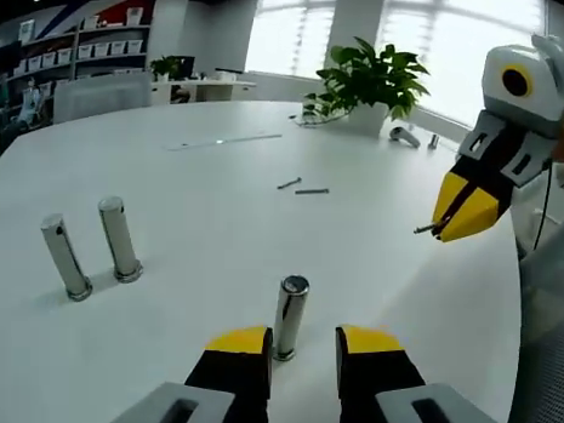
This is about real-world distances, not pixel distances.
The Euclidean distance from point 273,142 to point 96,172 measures 371 mm.
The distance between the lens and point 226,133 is 575 mm.
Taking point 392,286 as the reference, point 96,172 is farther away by 115 mm.
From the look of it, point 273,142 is 557 mm from the camera.
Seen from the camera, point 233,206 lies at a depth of 296 mm.
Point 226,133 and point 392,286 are 498 mm apart.
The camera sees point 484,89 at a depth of 148 mm.
